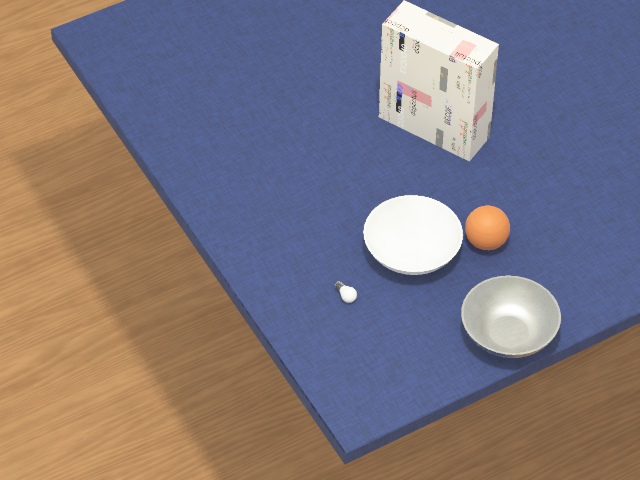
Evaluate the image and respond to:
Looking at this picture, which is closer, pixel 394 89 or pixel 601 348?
pixel 394 89

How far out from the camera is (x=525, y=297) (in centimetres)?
315.1

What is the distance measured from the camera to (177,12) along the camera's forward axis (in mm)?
3549

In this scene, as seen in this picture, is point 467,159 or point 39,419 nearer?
point 467,159

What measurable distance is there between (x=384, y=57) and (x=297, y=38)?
0.262 m

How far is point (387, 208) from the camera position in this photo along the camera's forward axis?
3.241m

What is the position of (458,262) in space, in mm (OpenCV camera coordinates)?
(206, 34, 3218)

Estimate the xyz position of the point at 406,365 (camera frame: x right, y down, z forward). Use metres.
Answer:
(0.124, 0.180, 3.098)

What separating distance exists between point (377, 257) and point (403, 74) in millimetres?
308

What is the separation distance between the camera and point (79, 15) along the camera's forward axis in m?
4.418

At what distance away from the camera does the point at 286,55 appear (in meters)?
3.488

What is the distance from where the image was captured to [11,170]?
13.617 ft

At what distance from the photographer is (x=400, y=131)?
338.5 centimetres

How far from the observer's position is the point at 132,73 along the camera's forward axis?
11.356 ft

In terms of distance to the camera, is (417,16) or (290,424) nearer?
(417,16)

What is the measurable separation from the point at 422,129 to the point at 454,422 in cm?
65.5

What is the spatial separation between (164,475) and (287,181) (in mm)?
668
